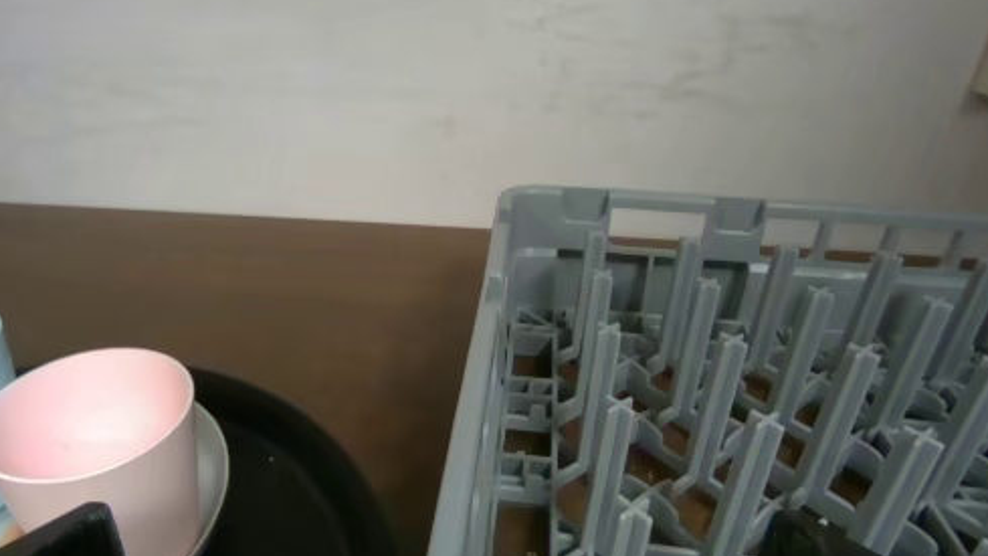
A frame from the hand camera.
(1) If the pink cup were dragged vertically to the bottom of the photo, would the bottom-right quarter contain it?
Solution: no
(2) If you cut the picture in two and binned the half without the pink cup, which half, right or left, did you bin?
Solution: right
